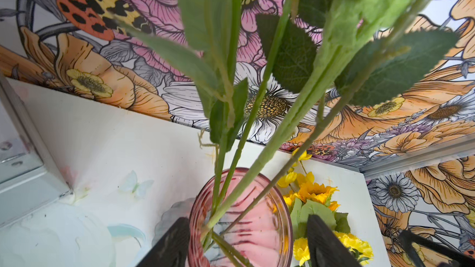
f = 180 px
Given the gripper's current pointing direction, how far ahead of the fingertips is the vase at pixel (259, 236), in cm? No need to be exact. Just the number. 5
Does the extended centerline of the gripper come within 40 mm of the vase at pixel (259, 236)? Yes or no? No
